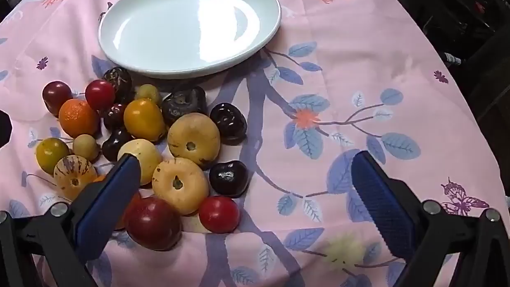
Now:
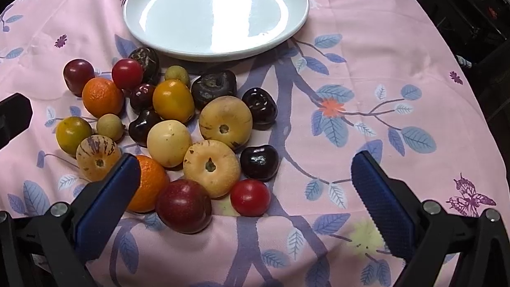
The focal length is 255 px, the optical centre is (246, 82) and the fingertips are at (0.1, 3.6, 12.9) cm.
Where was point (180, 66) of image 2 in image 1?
[151, 85]
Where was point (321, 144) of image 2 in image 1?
[294, 157]
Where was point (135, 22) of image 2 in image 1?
[109, 42]
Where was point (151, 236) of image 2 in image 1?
[123, 252]
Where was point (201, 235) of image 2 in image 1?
[171, 252]
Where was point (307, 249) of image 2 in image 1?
[278, 266]
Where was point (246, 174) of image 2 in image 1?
[216, 191]
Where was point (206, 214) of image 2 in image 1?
[173, 232]
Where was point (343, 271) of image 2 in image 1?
[319, 286]
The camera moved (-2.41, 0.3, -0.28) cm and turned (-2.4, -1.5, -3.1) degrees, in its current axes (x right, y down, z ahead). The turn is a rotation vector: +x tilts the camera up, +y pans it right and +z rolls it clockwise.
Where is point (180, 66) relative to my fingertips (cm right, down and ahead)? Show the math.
Same point in image 1: (151, 85)
Lens distortion: too large to triangulate
Depth by eye ~ 26.1 cm
Right of the camera ~ -7.0 cm
Down from the camera ~ -1.6 cm
From the fingertips = (right, down, depth) - fingertips = (-7.0, -1.6, 26.1) - (0.1, 3.6, 12.9) = (-7.1, -5.2, 13.2) cm
Is that point where the fingertips would close? no
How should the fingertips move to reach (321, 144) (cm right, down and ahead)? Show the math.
Same point in image 1: (294, 157)
Lens distortion: too large to triangulate
Depth by eye ~ 22.6 cm
Right of the camera ~ 7.0 cm
Down from the camera ~ 5.8 cm
From the fingertips = (right, down, depth) - fingertips = (7.0, 5.8, 22.6) - (0.1, 3.6, 12.9) = (6.9, 2.2, 9.7) cm
Is that point where the fingertips would close? no
